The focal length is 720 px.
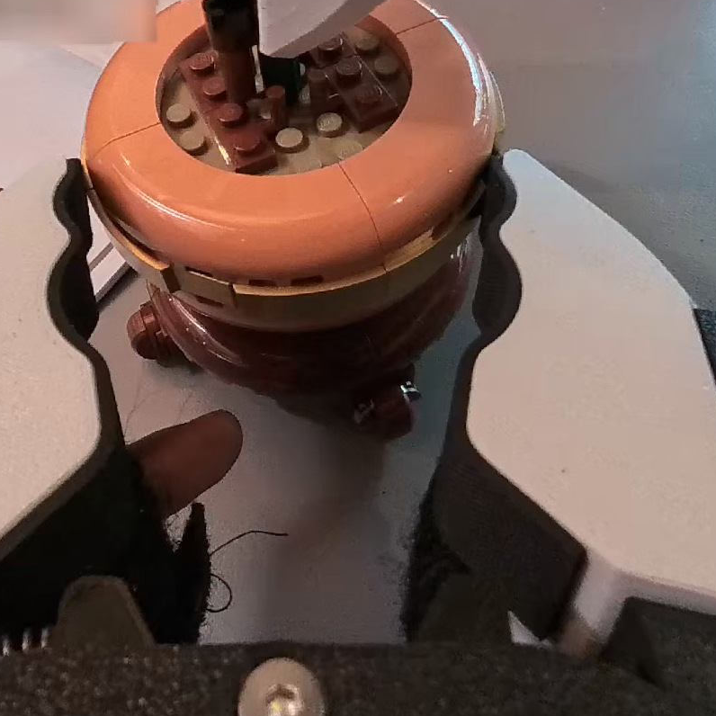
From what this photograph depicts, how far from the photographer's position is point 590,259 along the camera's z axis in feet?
0.326

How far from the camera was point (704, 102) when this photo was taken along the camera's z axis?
216 millimetres

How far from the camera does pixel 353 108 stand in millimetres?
125

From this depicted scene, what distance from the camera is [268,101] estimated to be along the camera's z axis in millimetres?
120

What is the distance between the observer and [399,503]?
0.553ft

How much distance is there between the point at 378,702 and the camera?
5.7cm

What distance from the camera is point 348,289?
0.121m
